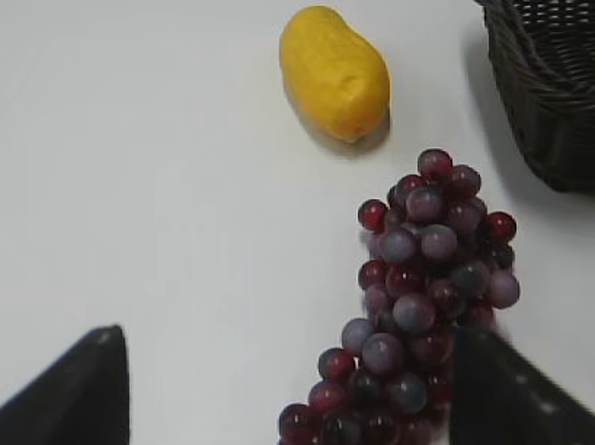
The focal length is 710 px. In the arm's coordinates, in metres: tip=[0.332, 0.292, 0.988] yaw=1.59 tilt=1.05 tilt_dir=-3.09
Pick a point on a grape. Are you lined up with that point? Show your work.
Grape: pixel (502, 285)
Spot straight below the gripper: below the picture
Error right in the picture ≈ 0.096 m
Error up in the picture ≈ 0.127 m
Picture right, in the arm's axes = (cos(yaw), sin(yaw)) = (cos(1.59), sin(1.59)) = (-0.019, 1.000)
Picture up, in the arm's axes = (-sin(yaw), cos(yaw)) = (-1.000, -0.019)
Move = error right × picture right + error up × picture up = 0.096 × (-0.019, 1.000) + 0.127 × (-1.000, -0.019) = (-0.129, 0.094) m
New position = tip + move = (0.332, 0.292) + (-0.129, 0.094) = (0.203, 0.386) m
Length of the move = √((-0.129)² + 0.094²) = 0.160 m
Lined up (within 0.02 m)? 0.160 ≥ 0.02, so no
